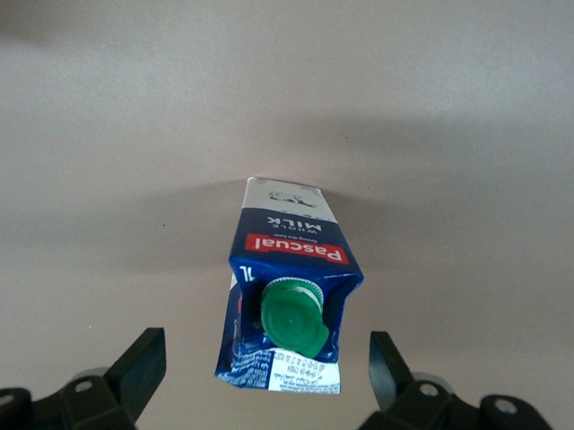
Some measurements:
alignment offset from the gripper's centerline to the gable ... Left by 0 cm, down by 2 cm.
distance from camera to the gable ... 18 cm.
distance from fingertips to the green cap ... 2 cm.
